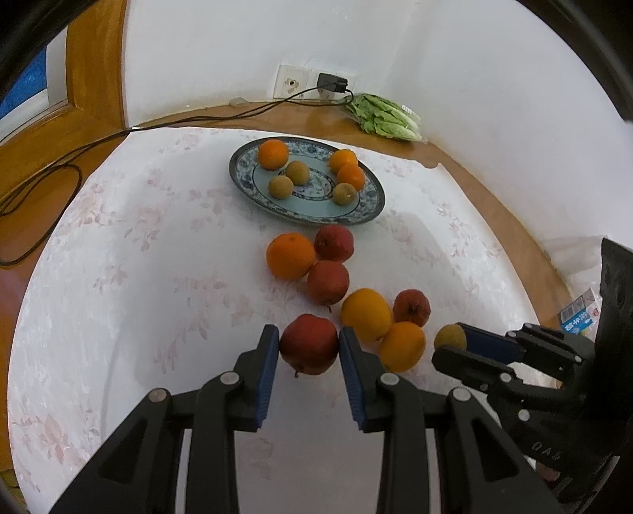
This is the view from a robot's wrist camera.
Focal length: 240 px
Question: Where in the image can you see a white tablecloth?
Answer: (139, 257)

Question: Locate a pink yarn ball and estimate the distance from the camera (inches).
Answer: This photo doesn't show any pink yarn ball.

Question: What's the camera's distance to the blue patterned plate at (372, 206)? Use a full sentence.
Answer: From the lens, the blue patterned plate at (372, 206) is about 10in away.

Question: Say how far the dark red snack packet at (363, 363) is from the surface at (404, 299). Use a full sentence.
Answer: I don't see the dark red snack packet anywhere in the frame.

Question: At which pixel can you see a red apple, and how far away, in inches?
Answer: (309, 350), 4in

